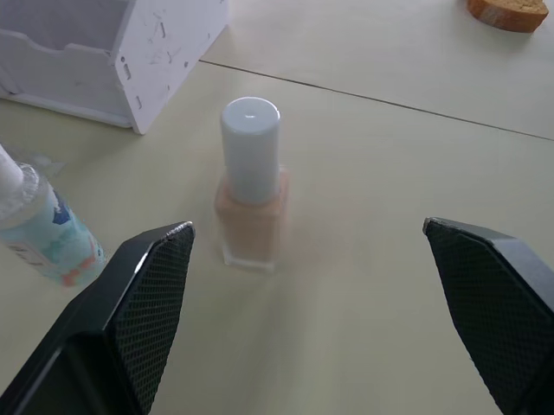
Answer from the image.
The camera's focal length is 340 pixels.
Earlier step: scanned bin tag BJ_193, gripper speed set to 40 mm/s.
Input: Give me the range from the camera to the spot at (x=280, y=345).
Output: 0.191 metres
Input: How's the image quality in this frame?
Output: It's a bit soft and hazy, but the main objects are still easy to make out.
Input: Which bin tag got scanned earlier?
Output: The scanned bin tag was BJ_193.
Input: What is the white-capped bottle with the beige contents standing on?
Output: the pale tabletop
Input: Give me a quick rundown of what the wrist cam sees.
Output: A small bottle with a white cap and pinkish-beige contents stands on a pale tabletop, between two black gripper fingers with textured pads. A white bottle with a blue and orange label is at the left edge, and part of a white open container is at the upper left. A piece of something brown that looks like bread is at the top right.
